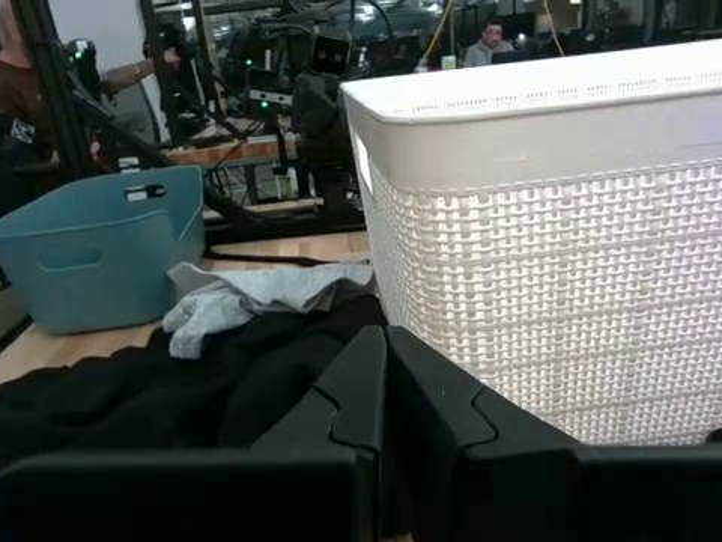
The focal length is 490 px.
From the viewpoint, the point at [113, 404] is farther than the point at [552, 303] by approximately 13.8 centimetres.
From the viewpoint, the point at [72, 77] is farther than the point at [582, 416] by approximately 44.4 centimetres.
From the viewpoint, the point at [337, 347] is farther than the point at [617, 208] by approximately 15.5 centimetres.
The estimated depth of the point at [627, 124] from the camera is 14.6 centimetres.
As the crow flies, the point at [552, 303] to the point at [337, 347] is 16.6 centimetres.
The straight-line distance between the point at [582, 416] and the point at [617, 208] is 9.3 centimetres.
